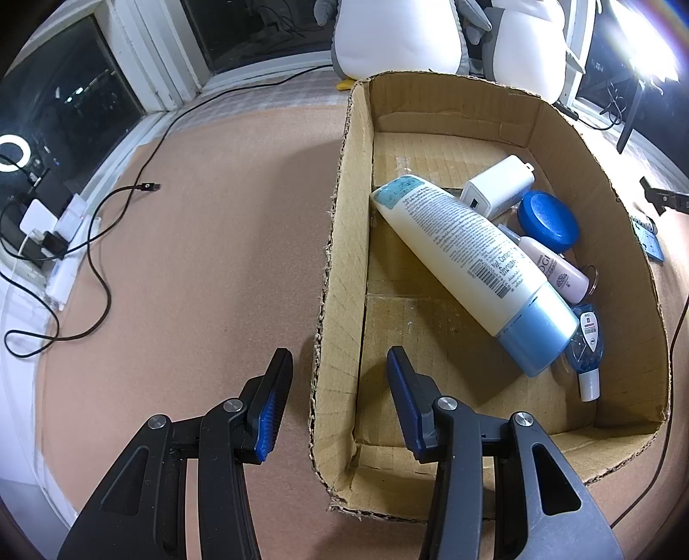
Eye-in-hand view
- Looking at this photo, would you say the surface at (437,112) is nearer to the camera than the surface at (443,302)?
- no
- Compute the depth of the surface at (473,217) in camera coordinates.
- 0.126 m
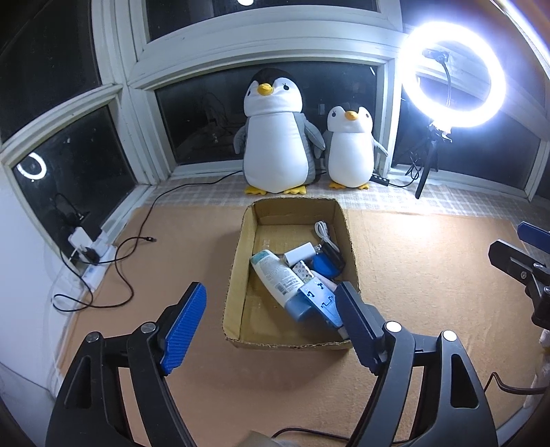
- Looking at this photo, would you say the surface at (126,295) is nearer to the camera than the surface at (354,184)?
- yes
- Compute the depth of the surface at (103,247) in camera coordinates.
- 0.385 m
